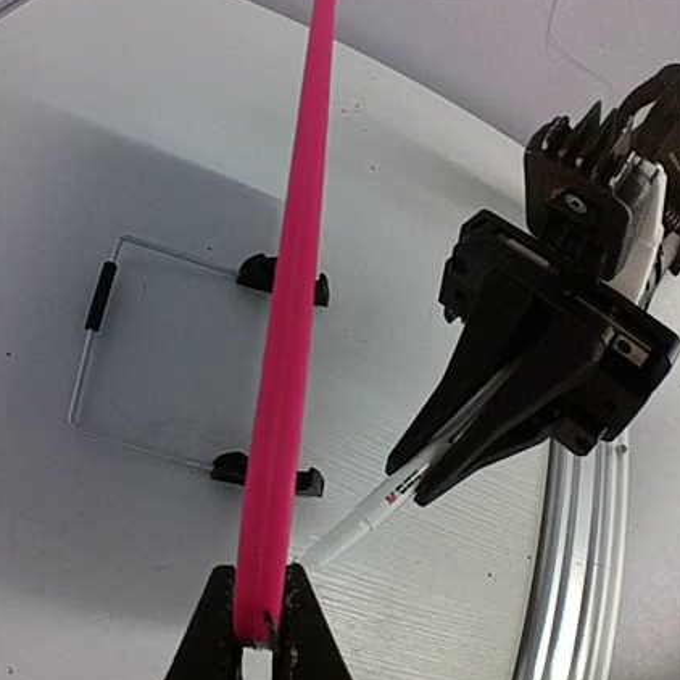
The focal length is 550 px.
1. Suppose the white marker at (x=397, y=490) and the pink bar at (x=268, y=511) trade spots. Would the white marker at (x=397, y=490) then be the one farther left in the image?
yes
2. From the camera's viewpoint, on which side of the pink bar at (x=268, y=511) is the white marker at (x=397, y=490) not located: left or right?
left
